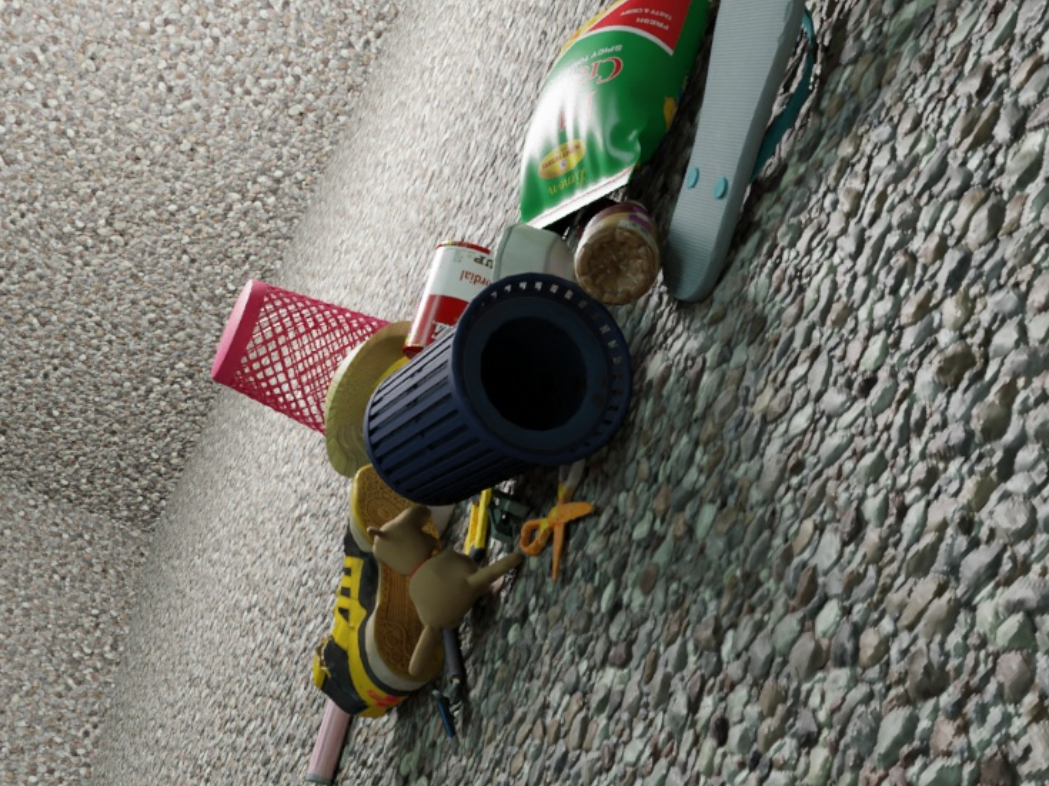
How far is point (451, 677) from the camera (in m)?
1.08
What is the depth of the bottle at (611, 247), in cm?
98.5
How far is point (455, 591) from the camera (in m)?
1.03
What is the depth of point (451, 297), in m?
1.29
